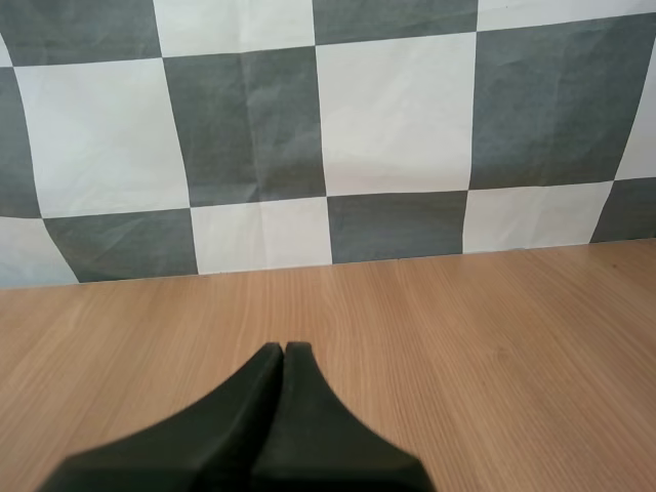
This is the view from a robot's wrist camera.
Relative to the camera, pixel x=18, y=280 is deeper than pixel x=403, y=390 by 185 millimetres.
Relative to the camera, pixel x=179, y=40 is deeper than pixel x=421, y=417 by 117 millimetres.
Relative to the camera, pixel x=395, y=204 sits at a depth of 450 millimetres.
Measured from the camera, pixel x=208, y=254 is 463 millimetres away.
Pixel x=349, y=279 sits 440 millimetres from the camera.
